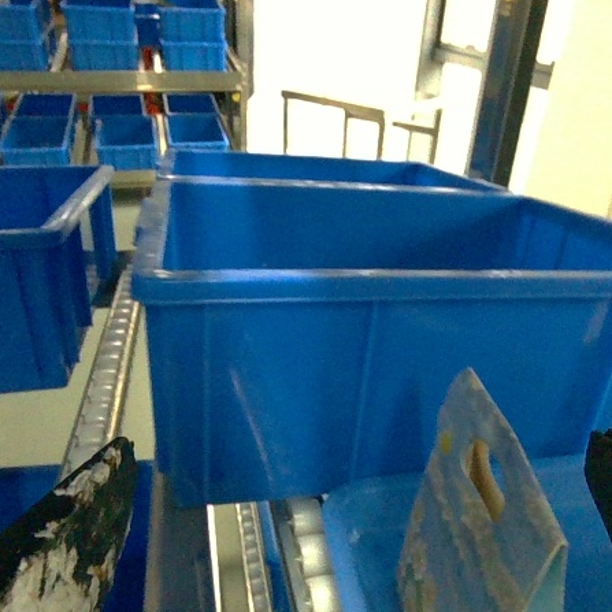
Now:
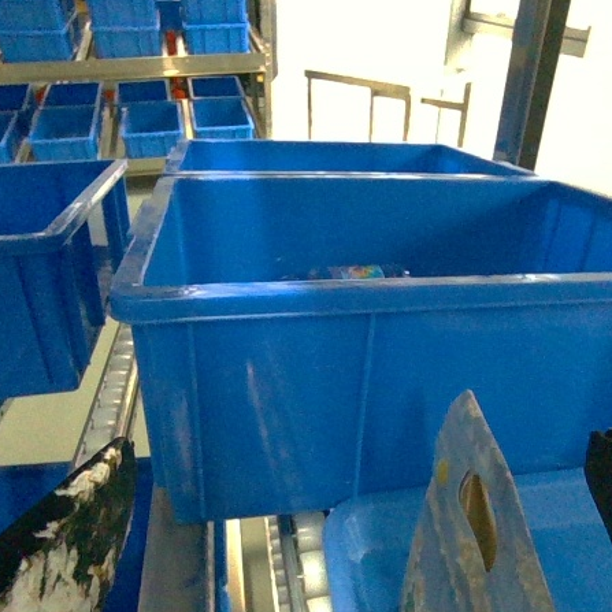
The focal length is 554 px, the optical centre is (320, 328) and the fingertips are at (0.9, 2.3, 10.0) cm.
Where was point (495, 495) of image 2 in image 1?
[500, 455]
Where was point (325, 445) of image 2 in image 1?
[325, 431]
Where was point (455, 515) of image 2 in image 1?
[459, 479]
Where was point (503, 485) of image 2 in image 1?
[507, 445]
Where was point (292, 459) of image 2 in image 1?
[293, 445]
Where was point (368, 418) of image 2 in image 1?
[367, 404]
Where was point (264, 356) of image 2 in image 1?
[273, 340]
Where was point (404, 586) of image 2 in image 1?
[402, 561]
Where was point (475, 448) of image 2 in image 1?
[479, 416]
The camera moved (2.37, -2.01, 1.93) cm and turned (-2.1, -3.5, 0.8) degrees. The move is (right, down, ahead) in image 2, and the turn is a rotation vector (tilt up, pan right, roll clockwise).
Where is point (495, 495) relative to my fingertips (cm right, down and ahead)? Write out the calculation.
In image 1: (500, 455)
Lens distortion: small
With the camera's turn undone = (500, 455) rotated by (2.1, 3.5, -0.8) degrees = (538, 434)
Parallax in y = 434 − 495 = -61 px
Pixels from centre = 434 − 328 = 106 px
Depth = (focal length × move down − pixels from centre × move ahead) ÷ parallax = (554 × (-2.01) − 106 × 1.93) ÷ (-61) = (-1113.54 − 204.58) ÷ (-61) = -1318.12 ÷ (-61) = 21.6 cm
Right of the camera = (x − centre x) × depth ÷ focal length = (495 − 320) × 21.6 ÷ 554 = 6.8 cm
Down from the camera = (y − centre y) × depth ÷ focal length = (495 − 328) × 21.6 ÷ 554 = 6.5 cm
Offset = (right, down, depth) − fingertips = (6.8, 6.5, 21.6) − (0.9, 2.3, 10.0) = (5.9, 4.2, 11.6) cm
Would closing now pinch that exact spot? no
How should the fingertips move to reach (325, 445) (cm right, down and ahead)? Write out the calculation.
In image 1: (325, 431)
Lens distortion: small
With the camera's turn undone = (325, 431) rotated by (2.1, 3.5, -0.8) degrees = (360, 410)
Parallax in x = 360 − 325 = 35 px
Pixels from centre = 360 − 320 = 40 px
Depth = (focal length × move right − pixels from centre × move ahead) ÷ parallax = (554 × 2.37 − 40 × 1.93) ÷ 35 = (1312.98 − 77.2) ÷ 35 = 1235.78 ÷ 35 = 35.3 cm
Right of the camera = (x − centre x) × depth ÷ focal length = (325 − 320) × 35.3 ÷ 554 = 0.3 cm
Down from the camera = (y − centre y) × depth ÷ focal length = (445 − 328) × 35.3 ÷ 554 = 7.5 cm
Offset = (right, down, depth) − fingertips = (0.3, 7.5, 35.3) − (0.9, 2.3, 10.0) = (-0.6, 5.2, 25.3) cm
Would closing now pinch that exact spot? no
